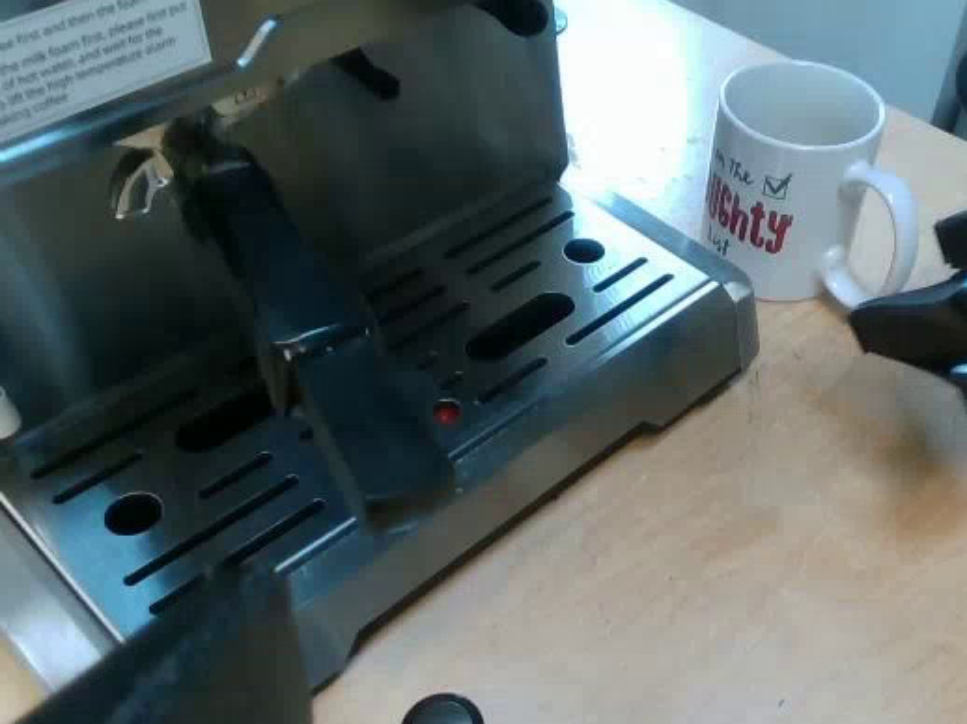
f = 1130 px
**Question:** Is the white mug at (794, 180) small enough across to fit between gripper fingers set to 9in?
**Answer:** yes

**Question:** Tell me: right or left, which way does the white mug at (794, 180) have to move to be centred across the width of the photo?
**Answer:** left

